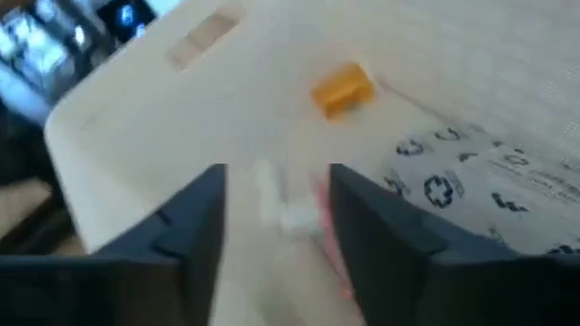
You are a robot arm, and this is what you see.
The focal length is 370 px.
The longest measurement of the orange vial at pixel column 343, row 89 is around 6.6 centimetres.
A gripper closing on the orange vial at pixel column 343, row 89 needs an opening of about 4.7 centimetres.
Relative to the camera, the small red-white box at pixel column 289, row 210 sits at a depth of 36.7 centimetres.
